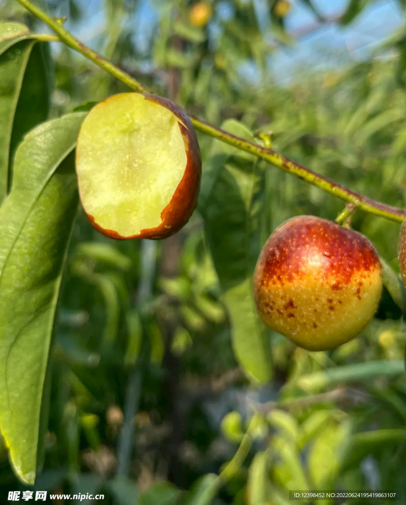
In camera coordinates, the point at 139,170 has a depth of 174 mm.
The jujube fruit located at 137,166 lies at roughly 174 mm from the camera.
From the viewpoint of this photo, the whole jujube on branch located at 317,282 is 183 mm away.
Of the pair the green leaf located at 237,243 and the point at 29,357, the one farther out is the green leaf located at 237,243.
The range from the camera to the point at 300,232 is 187 mm.
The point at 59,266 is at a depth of 191 mm.
